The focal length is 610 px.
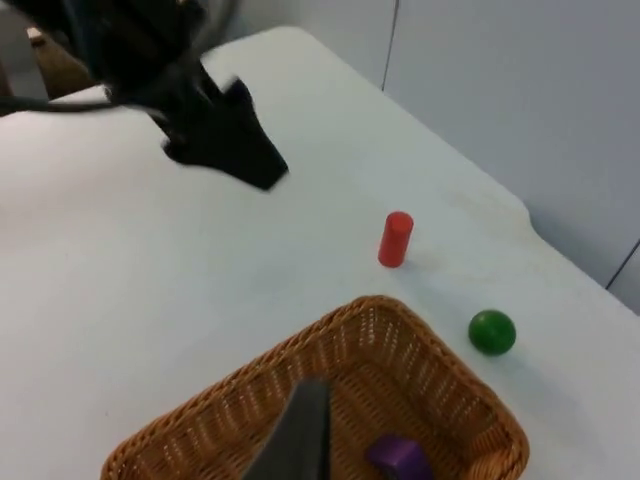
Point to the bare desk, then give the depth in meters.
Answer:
(270, 250), 0.686 meters

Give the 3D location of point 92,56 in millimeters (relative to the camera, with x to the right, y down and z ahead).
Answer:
(-113, -100, 307)

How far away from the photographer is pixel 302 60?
0.947m

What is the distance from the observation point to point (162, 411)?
549mm

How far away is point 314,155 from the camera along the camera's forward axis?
802mm

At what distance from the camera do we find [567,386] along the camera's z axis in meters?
0.603

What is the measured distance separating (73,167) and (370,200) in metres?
0.364

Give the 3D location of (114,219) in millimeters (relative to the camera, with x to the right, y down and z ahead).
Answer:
(-232, -43, 696)

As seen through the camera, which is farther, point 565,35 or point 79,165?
point 79,165

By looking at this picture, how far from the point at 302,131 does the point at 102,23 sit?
0.539 m

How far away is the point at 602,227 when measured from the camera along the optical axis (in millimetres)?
701

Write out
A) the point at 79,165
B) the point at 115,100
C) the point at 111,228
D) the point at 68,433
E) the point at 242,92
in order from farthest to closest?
the point at 79,165
the point at 111,228
the point at 68,433
the point at 242,92
the point at 115,100

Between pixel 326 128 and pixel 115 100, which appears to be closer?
pixel 115 100

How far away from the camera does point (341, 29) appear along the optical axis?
3.046 feet

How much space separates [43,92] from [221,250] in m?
0.679

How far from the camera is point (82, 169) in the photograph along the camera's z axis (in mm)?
745

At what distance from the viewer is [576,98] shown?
2.135 ft

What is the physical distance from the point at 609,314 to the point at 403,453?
1.029ft
